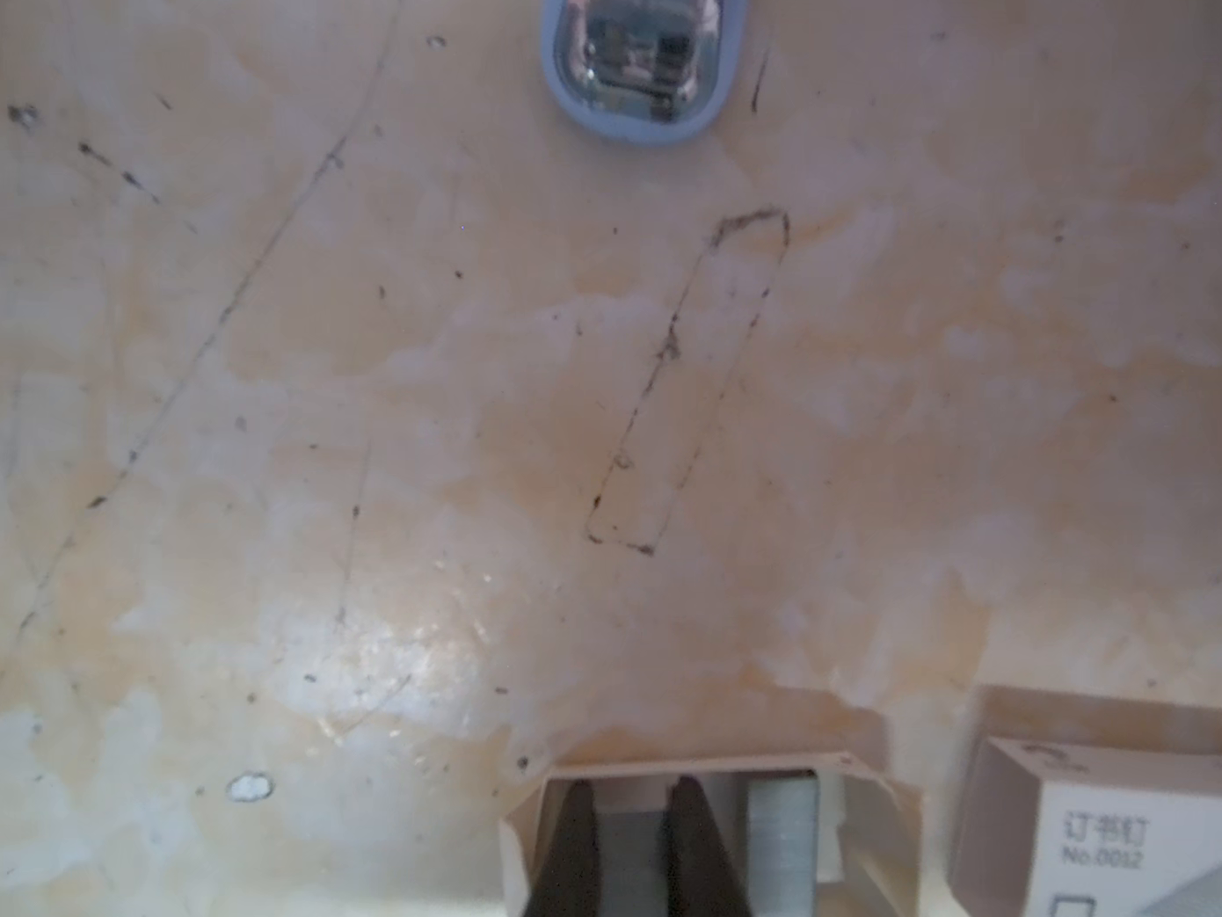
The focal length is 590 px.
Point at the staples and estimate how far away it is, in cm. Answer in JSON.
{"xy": [776, 853], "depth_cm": 9.9}
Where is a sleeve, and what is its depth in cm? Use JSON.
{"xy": [1154, 866], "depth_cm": 9.2}
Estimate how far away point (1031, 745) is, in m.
0.103
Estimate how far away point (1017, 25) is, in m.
0.090
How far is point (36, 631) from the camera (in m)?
0.101
